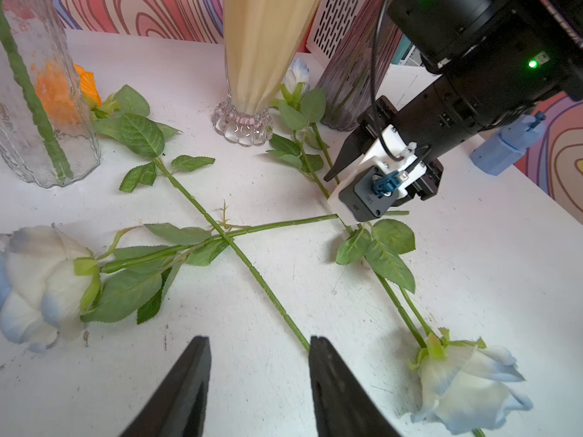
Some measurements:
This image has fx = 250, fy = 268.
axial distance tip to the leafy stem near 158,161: 21.7 cm
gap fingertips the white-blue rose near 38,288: 13.8 cm
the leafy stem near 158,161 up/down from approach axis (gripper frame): 0.5 cm up
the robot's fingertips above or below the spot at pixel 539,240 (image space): Below
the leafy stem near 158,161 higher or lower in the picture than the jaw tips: Higher
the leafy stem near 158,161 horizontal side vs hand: Left
